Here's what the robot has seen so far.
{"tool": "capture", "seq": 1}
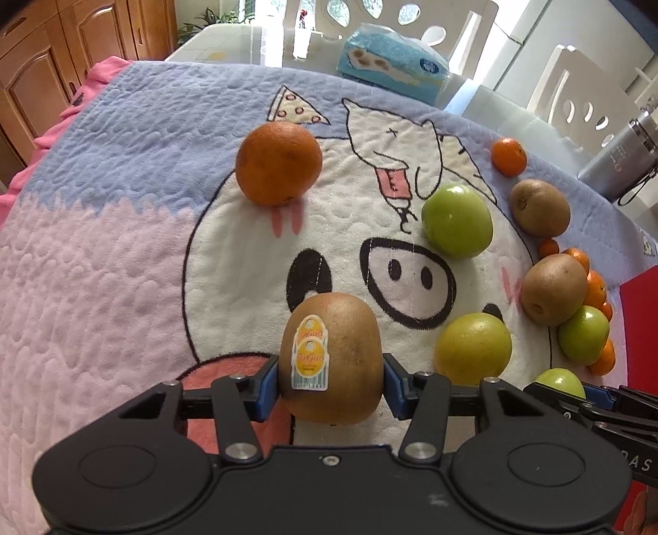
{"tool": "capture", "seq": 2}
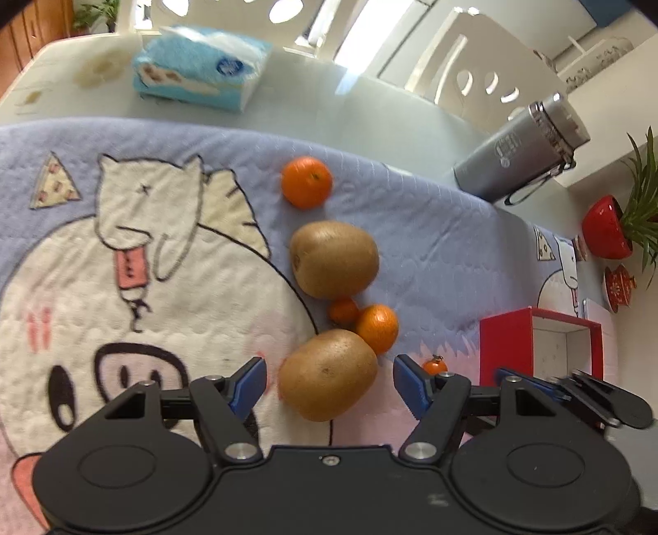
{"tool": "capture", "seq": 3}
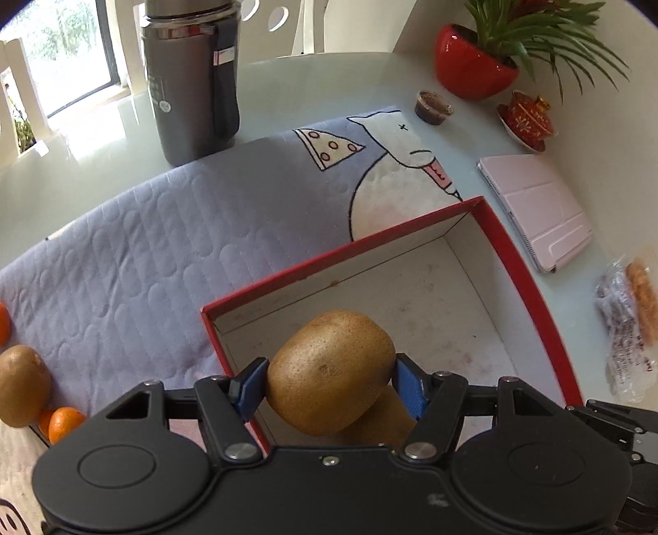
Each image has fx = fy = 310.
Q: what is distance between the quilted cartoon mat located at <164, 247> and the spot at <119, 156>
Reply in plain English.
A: I get 163 millimeters.
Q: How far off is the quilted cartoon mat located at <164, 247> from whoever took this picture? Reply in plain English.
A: Around 209 millimeters.
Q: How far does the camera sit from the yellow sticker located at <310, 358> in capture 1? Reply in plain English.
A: I'd say 124 millimeters.
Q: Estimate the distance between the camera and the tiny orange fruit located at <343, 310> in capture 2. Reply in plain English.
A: Around 226 millimeters.
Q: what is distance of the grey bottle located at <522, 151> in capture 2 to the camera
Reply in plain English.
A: That's 275 millimeters.
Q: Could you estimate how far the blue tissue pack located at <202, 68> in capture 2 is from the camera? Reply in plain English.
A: It's about 220 millimeters away.
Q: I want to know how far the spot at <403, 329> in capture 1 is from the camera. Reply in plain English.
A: Maybe 188 millimeters.
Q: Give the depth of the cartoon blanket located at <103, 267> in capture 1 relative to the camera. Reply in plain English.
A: About 161 millimeters from the camera.
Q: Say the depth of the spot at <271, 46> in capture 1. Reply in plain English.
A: Somewhere near 331 millimeters.
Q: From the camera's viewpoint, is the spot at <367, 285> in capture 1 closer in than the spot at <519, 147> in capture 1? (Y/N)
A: Y
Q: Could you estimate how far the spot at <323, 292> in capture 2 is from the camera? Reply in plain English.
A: Maybe 213 millimeters.
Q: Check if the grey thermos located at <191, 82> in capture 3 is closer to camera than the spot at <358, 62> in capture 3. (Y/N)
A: Y
